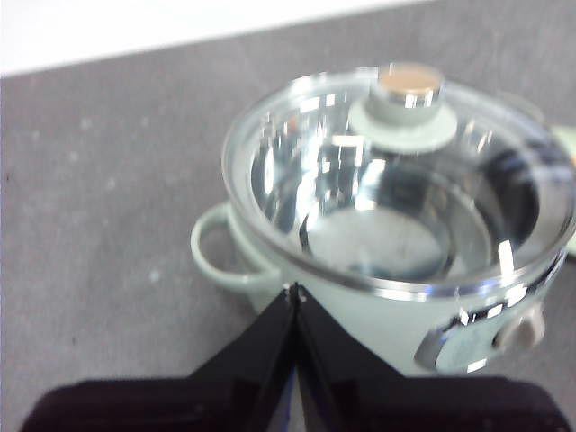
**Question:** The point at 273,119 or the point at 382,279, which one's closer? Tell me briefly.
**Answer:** The point at 382,279 is closer.

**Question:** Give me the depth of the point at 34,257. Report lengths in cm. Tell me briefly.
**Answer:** The depth is 40.9 cm.

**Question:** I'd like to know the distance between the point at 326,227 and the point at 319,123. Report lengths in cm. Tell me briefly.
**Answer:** Roughly 9.2 cm in a straight line.

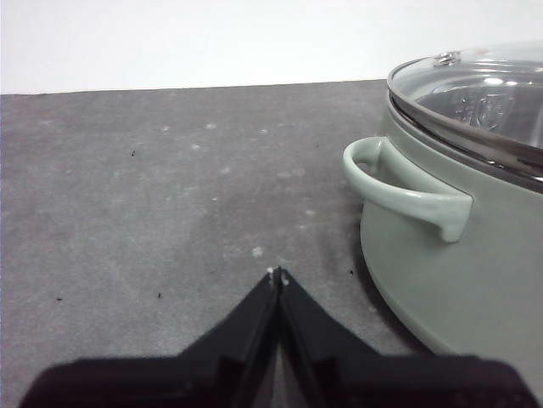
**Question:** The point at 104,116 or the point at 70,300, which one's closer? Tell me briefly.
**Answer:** The point at 70,300 is closer.

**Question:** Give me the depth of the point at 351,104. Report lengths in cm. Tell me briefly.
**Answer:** The depth is 63.1 cm.

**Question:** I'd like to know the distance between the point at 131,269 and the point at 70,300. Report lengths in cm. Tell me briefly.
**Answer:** Roughly 4.7 cm in a straight line.

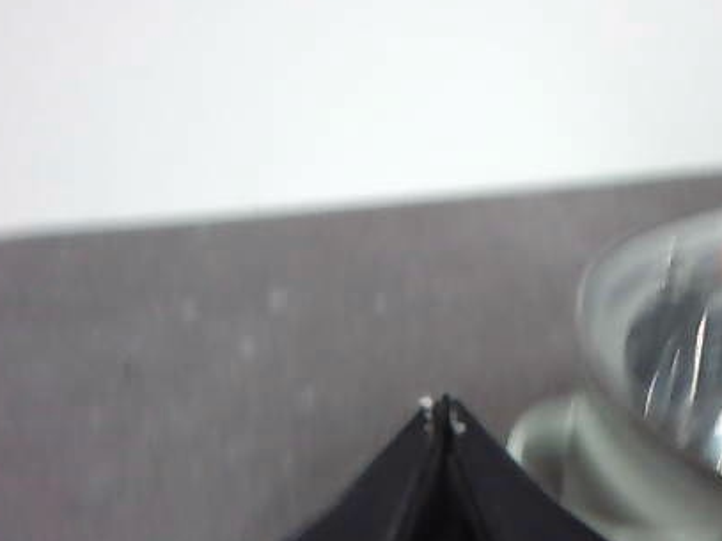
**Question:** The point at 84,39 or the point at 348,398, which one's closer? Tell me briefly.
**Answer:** The point at 348,398 is closer.

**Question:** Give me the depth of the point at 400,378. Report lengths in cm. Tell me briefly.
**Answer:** The depth is 50.5 cm.

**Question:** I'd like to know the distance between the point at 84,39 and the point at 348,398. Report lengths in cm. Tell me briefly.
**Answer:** Roughly 42.0 cm in a straight line.

